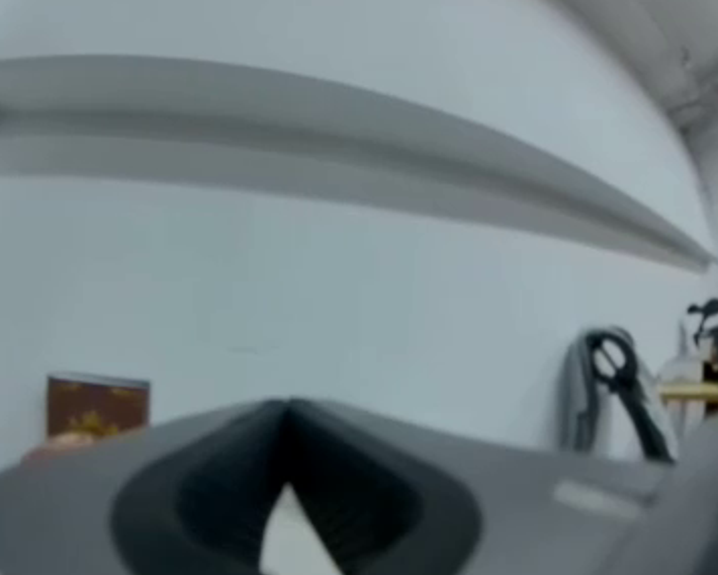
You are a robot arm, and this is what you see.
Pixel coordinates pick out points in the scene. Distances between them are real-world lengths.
* **straight-line distance point (x=425, y=294) to point (x=476, y=231):** 9.1 inches
* **depth reading for point (x=350, y=393):** 21.9 inches
* **point (x=132, y=341) z distance from camera:** 15.7 inches
* **depth reading for point (x=395, y=341):** 24.1 inches
* **nearer the camera, point (x=259, y=39) or point (x=340, y=179):** Point (x=259, y=39)
* **measured depth of point (x=425, y=294):** 25.9 inches
